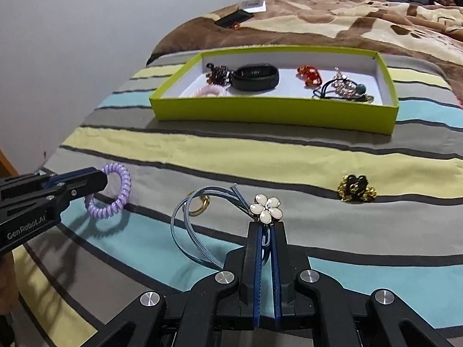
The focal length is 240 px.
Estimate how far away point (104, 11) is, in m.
0.968
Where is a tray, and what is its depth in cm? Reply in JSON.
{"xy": [292, 105], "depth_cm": 21.9}
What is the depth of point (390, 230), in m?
0.146
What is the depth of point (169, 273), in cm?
14.5
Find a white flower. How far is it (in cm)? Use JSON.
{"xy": [266, 209], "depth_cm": 12.2}
